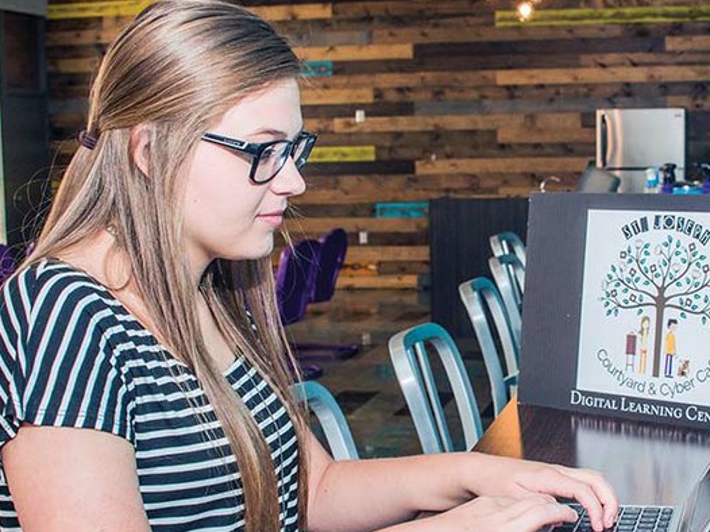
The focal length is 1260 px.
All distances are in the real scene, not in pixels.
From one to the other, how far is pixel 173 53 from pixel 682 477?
0.91 m

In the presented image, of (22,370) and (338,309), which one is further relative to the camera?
(338,309)

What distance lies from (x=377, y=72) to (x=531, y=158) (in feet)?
4.86

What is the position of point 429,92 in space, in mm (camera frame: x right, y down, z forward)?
(622, -1436, 10534)

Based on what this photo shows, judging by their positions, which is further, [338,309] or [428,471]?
[338,309]

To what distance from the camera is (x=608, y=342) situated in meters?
2.18

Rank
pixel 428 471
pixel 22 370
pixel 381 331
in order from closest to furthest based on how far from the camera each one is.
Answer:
pixel 22 370 < pixel 428 471 < pixel 381 331

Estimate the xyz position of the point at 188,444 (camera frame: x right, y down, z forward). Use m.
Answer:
(-0.18, 0.19, 1.36)

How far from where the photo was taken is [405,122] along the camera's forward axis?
10591mm

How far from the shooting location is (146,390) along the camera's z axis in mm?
1340

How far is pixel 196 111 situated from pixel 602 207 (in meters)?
1.05

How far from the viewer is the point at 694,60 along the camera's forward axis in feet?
32.9

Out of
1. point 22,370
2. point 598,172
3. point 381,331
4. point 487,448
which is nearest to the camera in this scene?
point 22,370

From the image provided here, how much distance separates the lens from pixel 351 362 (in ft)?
25.7

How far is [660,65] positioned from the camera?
10.1 m

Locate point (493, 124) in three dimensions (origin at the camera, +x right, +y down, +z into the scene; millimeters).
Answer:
(1138, -1159, 10424)

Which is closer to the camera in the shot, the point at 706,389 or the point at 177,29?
the point at 177,29

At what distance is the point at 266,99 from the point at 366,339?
24.2ft

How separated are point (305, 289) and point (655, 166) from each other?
10.8ft

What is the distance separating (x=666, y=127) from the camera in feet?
30.9

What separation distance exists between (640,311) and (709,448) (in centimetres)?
32

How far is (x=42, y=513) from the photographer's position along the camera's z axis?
1198 mm

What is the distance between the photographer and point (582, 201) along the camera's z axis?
2.25 meters
